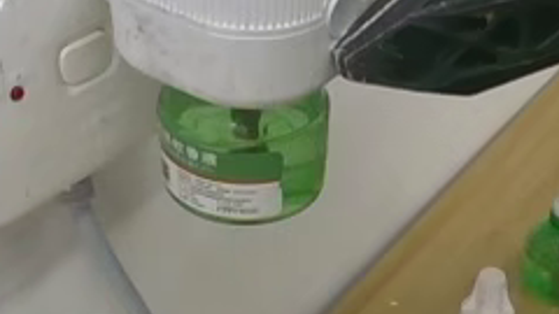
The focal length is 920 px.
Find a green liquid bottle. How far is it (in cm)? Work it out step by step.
Pixel: (243, 147)
Edge pixels: (163, 155), (326, 157)
Size in the image = √((326 - 163)² + (157 - 155)²) = 163 px
Actual size ≈ 3.9 cm
Distance = focal length × actual size / size in the image = 920 × 3.9 / 163 = 22.0 cm
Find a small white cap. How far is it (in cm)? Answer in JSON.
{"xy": [483, 310], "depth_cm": 42.7}
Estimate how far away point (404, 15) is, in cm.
19.4
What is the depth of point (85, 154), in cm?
23.9
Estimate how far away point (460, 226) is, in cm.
51.4
